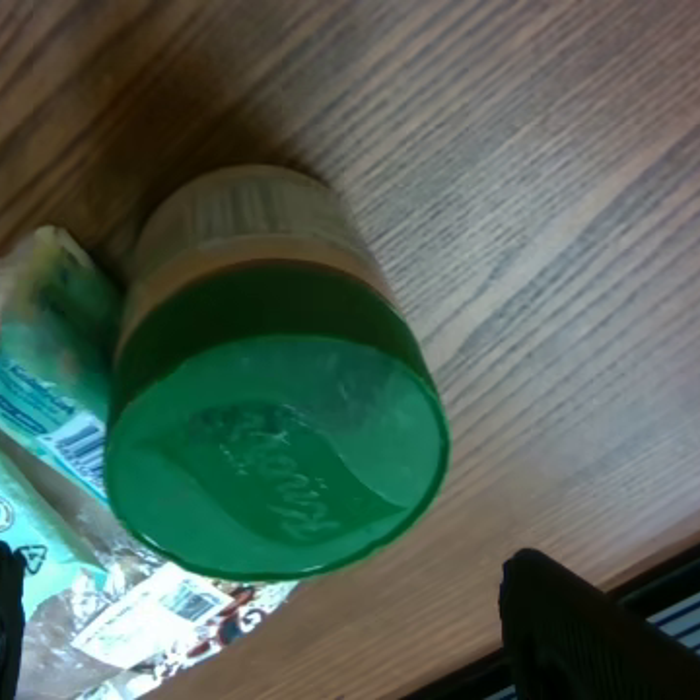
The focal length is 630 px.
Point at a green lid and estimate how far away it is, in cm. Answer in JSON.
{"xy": [279, 440], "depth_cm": 11.5}
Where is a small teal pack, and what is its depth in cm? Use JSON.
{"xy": [24, 360], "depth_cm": 13.5}
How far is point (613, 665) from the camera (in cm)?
6.9
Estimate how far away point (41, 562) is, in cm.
18.8
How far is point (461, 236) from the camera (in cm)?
18.9
